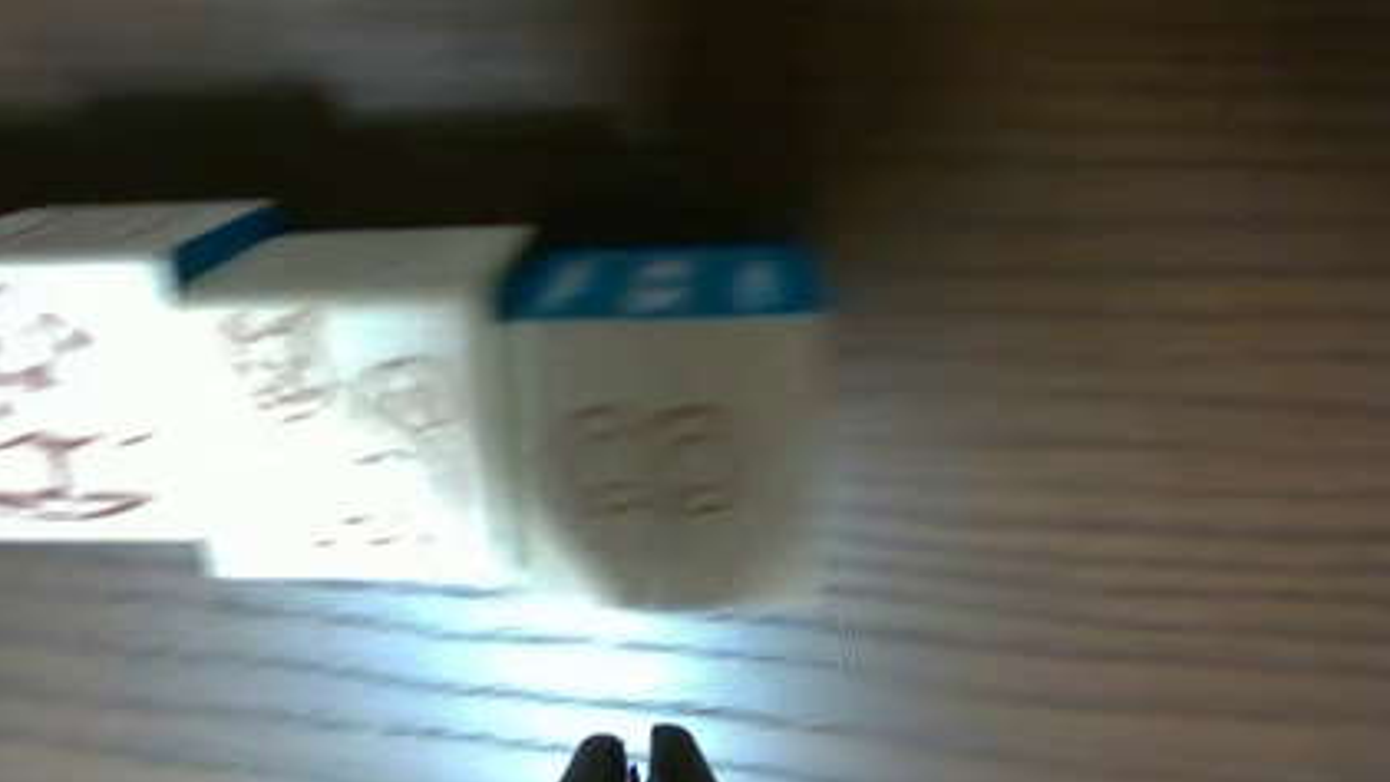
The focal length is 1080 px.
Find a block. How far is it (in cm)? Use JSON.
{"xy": [668, 354], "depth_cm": 9.7}
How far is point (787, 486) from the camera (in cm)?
10.2
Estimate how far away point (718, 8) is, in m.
0.113
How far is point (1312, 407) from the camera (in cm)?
12.4
